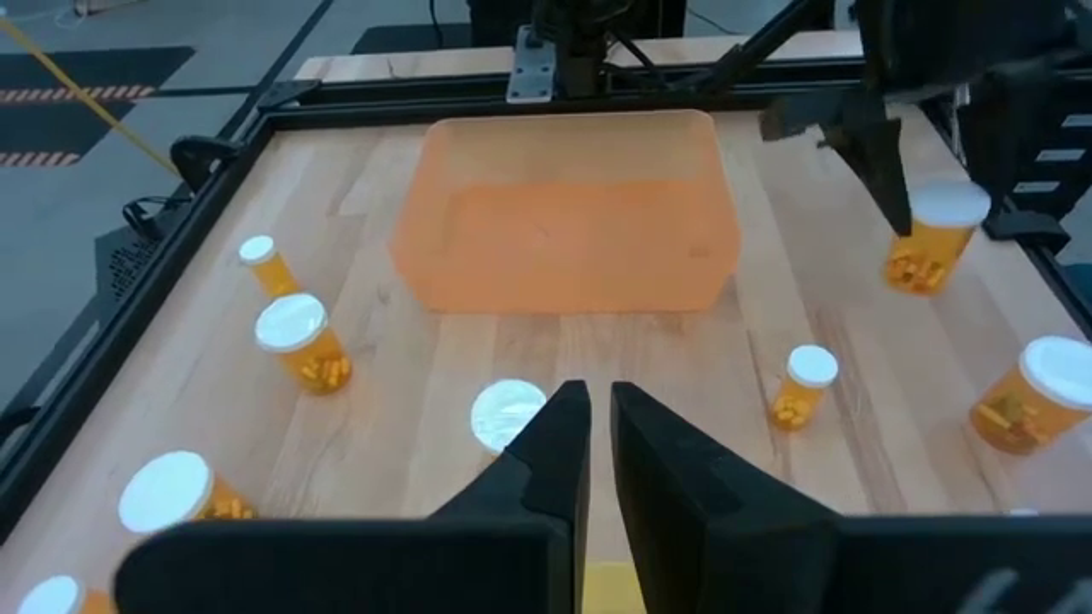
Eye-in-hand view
<question>To pan the camera from the round cap seen at (x=1055, y=357) toward the white cap seen at (x=168, y=492), which way should it turn, left or right?</question>
<answer>left</answer>
<question>The gripper is over the white cap seen at (x=168, y=492) and must go to the round cap seen at (x=1055, y=357). Which way across the image should it move, left or right?</question>
<answer>right</answer>
